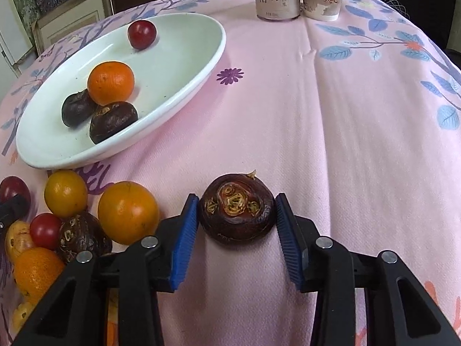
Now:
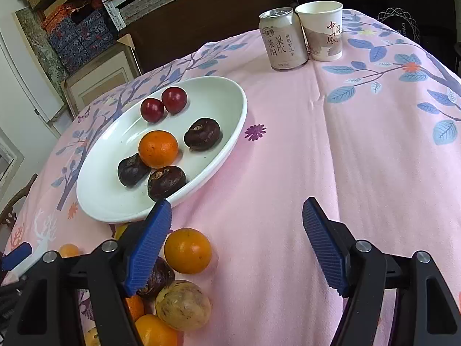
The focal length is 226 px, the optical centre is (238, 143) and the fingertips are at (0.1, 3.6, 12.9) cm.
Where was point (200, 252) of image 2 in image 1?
[142, 217]
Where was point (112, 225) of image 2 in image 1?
[49, 172]
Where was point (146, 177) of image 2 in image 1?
[92, 115]
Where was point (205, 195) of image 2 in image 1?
[159, 141]
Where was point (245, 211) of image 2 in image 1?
[208, 167]
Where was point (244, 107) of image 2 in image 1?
[221, 45]
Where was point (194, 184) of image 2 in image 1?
[144, 124]
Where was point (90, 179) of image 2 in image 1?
[31, 118]
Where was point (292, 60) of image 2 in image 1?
[282, 11]
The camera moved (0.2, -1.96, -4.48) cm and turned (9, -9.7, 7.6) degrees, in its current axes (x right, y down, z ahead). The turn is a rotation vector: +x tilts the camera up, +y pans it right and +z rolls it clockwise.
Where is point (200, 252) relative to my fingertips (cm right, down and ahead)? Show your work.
Match in image 1: (142, 217)
Lens distortion: too large to triangulate
Depth ~ 15.2 cm
Right of the camera ~ -2.8 cm
Down from the camera ~ 8.1 cm
Offset = (right, down, depth) - fingertips = (-2.8, 8.1, 15.2) - (0.1, 3.6, 12.9) = (-2.9, 4.5, 2.3) cm
If I closed now, would that point be between the fingertips? no
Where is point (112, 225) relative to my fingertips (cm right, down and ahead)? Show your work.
Match in image 1: (49, 172)
Lens distortion: too large to triangulate
Depth ~ 22.7 cm
Right of the camera ~ -15.1 cm
Down from the camera ~ 9.9 cm
Offset = (right, down, depth) - fingertips = (-15.1, 9.9, 22.7) - (0.1, 3.6, 12.9) = (-15.2, 6.3, 9.8) cm
If I closed now, would that point be between the fingertips? no
